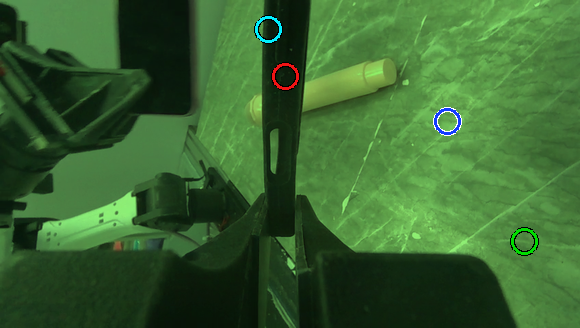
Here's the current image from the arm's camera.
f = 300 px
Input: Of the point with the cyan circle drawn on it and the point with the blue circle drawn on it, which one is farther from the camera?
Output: the point with the blue circle drawn on it
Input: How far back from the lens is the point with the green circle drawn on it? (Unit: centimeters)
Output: 20.0 cm
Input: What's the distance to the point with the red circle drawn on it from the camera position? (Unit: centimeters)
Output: 8.8 cm
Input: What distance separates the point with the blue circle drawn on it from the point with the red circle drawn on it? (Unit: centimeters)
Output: 20.6 cm
